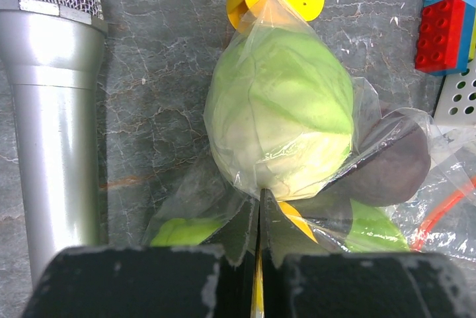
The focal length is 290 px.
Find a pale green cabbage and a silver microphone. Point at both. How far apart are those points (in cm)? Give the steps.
Pale green cabbage: pixel (279, 107), depth ≈ 13.5 cm
Silver microphone: pixel (49, 32), depth ≈ 12.2 cm
Gap in the image plane ≈ 10.4 cm
Depth gap = 13.5 - 12.2 = 1.3 cm
Total distance = √(gap in the image plane² + depth gap²) = √(10.4² + 1.3²) = 10.5 cm
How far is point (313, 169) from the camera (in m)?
0.144
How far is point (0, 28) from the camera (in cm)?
11.9
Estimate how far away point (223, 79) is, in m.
0.145
